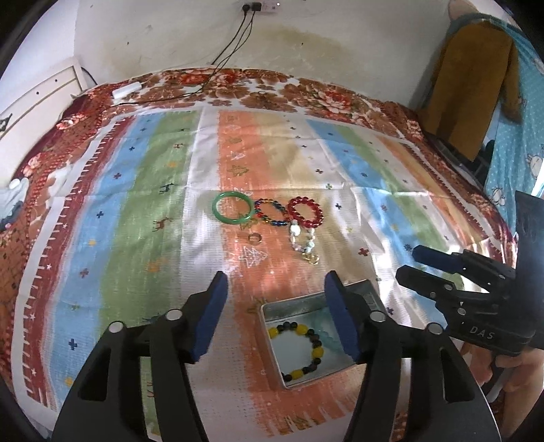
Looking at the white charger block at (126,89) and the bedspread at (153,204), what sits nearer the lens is the bedspread.
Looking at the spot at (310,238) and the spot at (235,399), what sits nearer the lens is the spot at (235,399).
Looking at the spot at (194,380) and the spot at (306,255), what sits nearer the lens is the spot at (194,380).
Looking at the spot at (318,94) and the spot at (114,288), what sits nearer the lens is the spot at (114,288).
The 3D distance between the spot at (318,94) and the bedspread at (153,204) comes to 90cm.
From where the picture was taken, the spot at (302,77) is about 89cm away.
